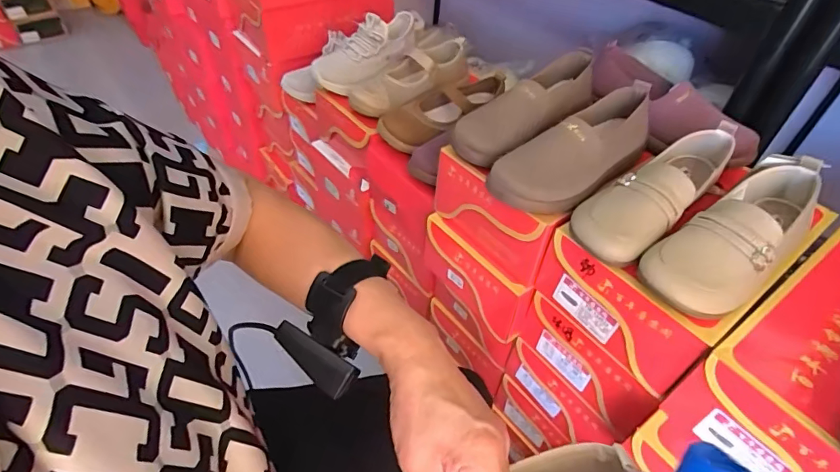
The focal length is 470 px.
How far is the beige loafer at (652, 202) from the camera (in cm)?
51.5
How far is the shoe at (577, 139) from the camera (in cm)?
54.4
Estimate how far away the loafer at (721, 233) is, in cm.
46.3
